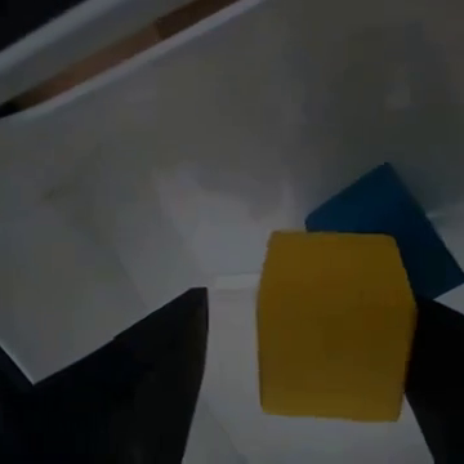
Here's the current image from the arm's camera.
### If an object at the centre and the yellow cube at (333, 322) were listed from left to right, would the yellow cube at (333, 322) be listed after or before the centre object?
After.

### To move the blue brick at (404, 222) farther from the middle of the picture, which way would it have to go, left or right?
Right.

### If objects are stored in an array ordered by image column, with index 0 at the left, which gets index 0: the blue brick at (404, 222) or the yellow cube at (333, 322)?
The yellow cube.

